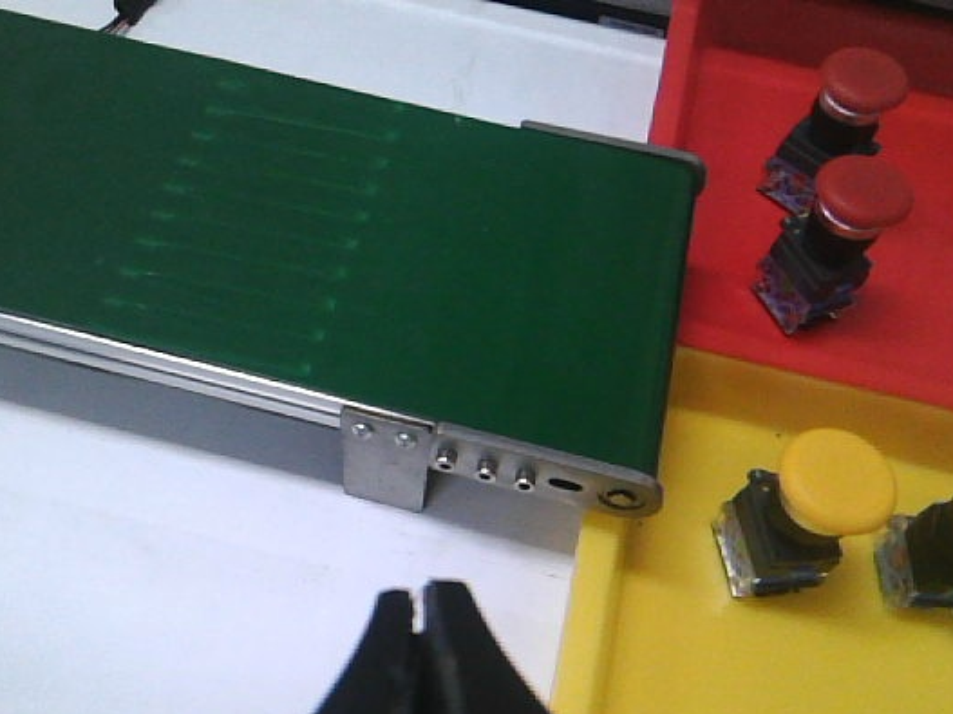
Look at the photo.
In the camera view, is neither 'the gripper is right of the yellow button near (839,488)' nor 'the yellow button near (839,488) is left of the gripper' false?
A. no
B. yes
A
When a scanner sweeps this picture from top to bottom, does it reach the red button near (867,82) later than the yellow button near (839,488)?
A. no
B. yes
A
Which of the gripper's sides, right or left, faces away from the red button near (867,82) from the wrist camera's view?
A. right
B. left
B
